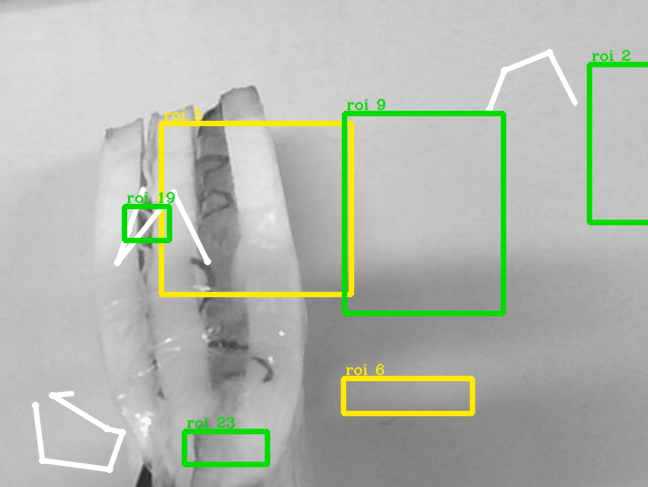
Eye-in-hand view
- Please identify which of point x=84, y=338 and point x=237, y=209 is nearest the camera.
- point x=237, y=209
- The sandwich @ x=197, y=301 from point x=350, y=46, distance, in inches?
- 5.3 in
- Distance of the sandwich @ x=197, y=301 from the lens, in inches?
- 5.4 in
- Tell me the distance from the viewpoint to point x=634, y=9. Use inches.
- 9.8 in
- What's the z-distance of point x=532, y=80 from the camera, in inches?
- 9.7 in
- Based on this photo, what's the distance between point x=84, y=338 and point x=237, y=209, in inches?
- 4.9 in
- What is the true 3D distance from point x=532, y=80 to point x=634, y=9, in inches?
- 1.7 in
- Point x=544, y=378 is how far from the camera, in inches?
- 10.2 in
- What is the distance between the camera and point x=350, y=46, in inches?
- 9.4 in
